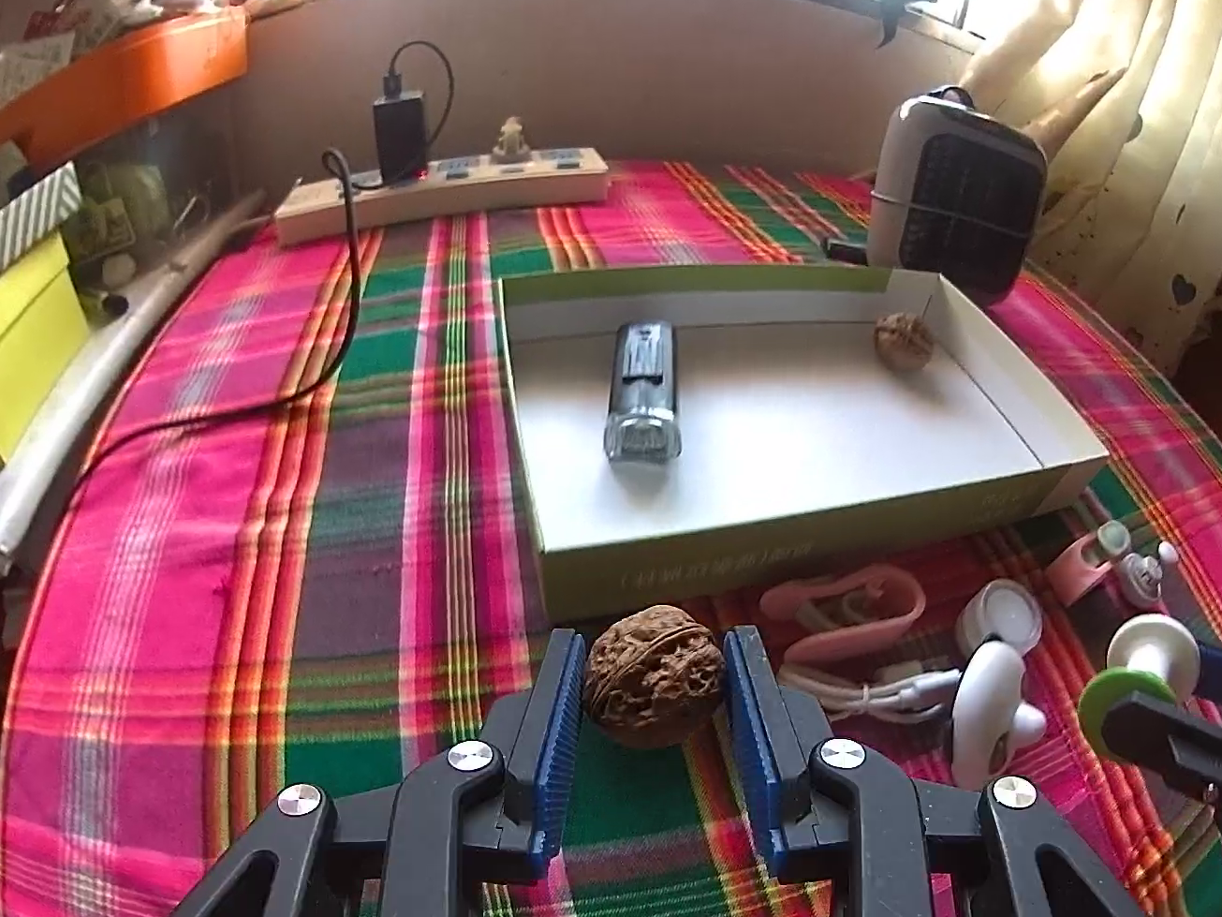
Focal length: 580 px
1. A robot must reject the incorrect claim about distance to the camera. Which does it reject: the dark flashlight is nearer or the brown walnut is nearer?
The dark flashlight is nearer
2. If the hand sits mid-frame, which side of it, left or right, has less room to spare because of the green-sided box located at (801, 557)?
Right
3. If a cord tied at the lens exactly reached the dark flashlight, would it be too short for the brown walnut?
No
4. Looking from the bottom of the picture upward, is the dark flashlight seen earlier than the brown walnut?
No
